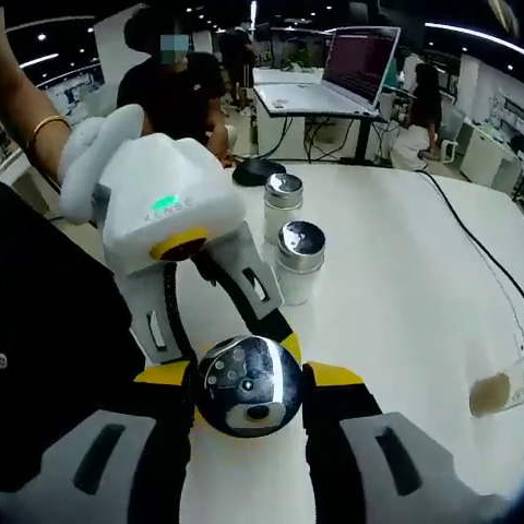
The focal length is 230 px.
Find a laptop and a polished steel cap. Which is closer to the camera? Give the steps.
Laptop: at (361, 82), depth ≈ 38.2 cm
Polished steel cap: at (300, 239), depth ≈ 19.5 cm
Comparison: 19.5 < 38.2
Closer to the camera: polished steel cap
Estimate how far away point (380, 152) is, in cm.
152.0
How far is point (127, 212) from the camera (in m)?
0.072
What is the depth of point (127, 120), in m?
0.074
